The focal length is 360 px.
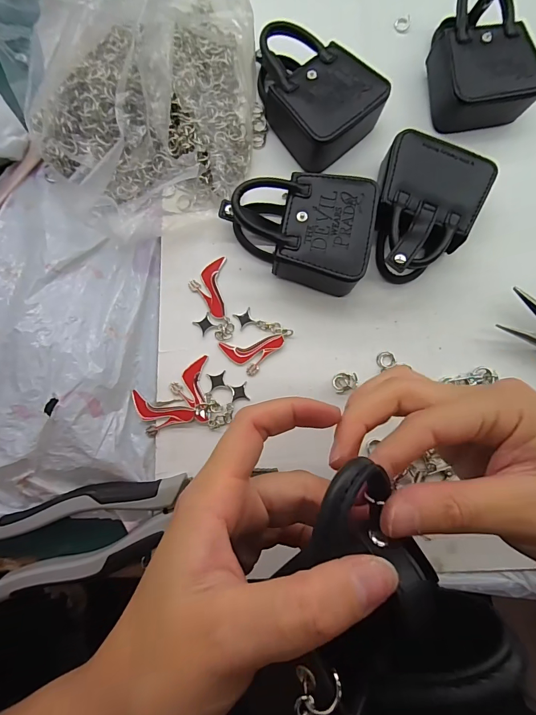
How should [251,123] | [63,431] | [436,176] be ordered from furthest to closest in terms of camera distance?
[251,123]
[436,176]
[63,431]

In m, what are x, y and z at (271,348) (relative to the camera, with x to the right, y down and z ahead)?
(0.002, -0.006, 0.266)

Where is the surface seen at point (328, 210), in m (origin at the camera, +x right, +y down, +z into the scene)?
(0.041, -0.100, 0.248)

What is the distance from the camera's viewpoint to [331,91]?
262 millimetres

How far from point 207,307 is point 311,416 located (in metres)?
0.138

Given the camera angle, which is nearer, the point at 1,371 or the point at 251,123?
the point at 1,371

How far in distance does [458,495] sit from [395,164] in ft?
0.735

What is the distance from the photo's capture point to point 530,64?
0.271 metres

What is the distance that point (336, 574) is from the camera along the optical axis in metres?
0.108

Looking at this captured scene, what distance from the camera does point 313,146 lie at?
261mm

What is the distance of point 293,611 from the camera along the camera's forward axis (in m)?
0.102

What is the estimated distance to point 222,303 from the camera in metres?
0.270

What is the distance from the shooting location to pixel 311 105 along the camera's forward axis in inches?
10.16

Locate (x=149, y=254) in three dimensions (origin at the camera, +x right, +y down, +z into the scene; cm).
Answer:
(-8.9, -7.7, 27.3)

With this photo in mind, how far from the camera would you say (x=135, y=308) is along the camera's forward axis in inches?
10.34

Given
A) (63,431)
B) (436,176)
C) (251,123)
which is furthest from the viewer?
(251,123)

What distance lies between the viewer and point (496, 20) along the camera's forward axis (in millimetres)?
285

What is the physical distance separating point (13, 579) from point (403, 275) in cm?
33.4

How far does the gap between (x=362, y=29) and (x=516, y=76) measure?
137 millimetres

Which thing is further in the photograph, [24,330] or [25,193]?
[25,193]

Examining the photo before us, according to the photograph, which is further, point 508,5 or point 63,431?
point 508,5

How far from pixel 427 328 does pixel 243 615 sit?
9.16 inches

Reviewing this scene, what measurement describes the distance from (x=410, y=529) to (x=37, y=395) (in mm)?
223
